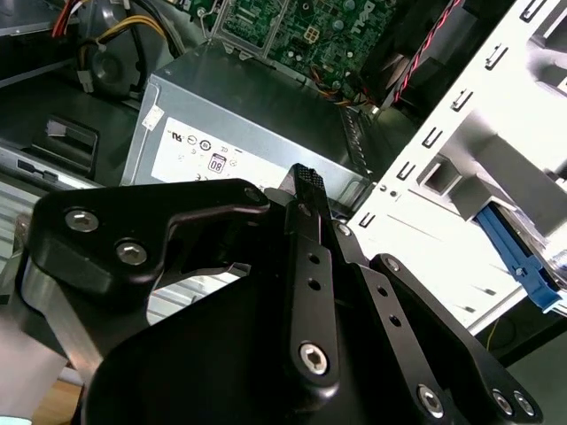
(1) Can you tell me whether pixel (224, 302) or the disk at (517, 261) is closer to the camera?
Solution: pixel (224, 302)
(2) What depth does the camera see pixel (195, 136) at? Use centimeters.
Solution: 20.4
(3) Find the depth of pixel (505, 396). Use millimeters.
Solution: 78
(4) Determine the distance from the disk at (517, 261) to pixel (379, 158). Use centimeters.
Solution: 16.0
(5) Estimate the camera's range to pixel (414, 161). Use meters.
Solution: 0.188
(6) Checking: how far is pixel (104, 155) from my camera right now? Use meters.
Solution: 0.268
